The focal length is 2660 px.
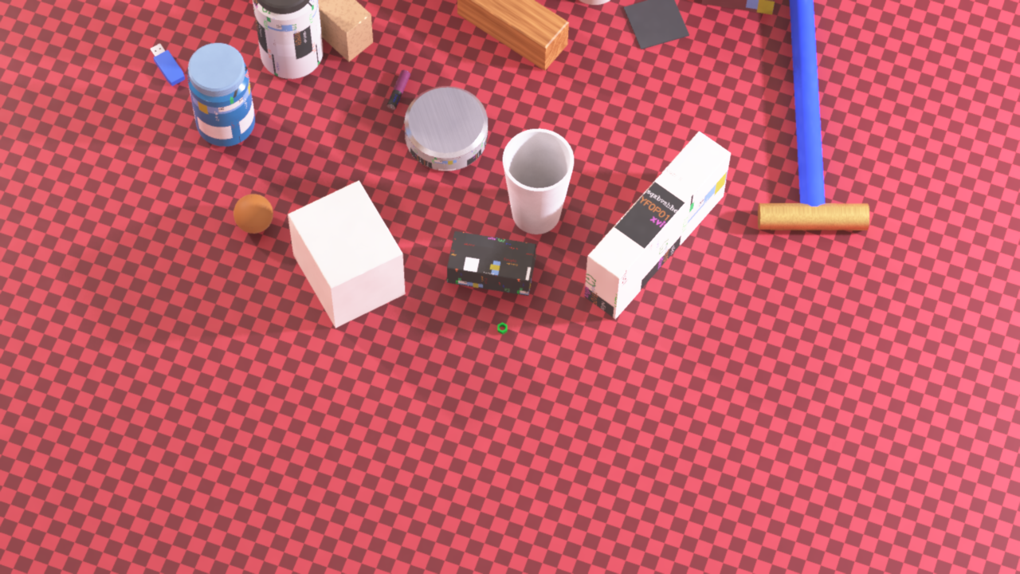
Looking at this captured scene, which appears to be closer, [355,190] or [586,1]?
[355,190]

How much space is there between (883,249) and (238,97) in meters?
0.667

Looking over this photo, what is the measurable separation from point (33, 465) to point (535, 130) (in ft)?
1.931

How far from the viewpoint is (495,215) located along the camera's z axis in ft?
8.864

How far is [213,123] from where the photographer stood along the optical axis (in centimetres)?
268.6

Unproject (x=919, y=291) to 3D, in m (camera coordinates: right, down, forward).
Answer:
(0.412, 0.004, 2.668)

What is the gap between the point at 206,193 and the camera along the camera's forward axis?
271.0 cm

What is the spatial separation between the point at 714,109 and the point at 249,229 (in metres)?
0.499

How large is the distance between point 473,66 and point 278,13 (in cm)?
23.4

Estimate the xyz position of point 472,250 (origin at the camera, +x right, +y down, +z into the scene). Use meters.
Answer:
(-0.038, -0.036, 2.645)

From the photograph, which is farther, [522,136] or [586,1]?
[586,1]

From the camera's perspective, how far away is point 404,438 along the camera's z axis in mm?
2592

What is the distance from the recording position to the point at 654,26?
280.0cm

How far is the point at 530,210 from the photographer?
2635 mm

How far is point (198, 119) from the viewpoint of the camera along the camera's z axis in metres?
2.703

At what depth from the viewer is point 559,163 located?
8.678 feet

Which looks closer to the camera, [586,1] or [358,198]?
[358,198]
